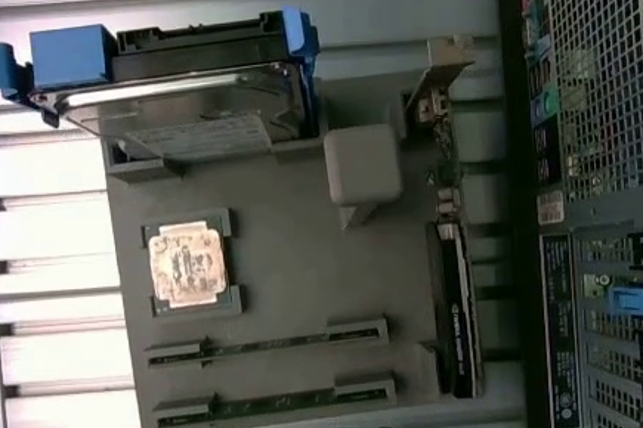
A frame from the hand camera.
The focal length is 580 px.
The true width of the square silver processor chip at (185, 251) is 4.3 centimeters.
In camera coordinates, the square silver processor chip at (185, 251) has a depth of 34.7 centimeters.
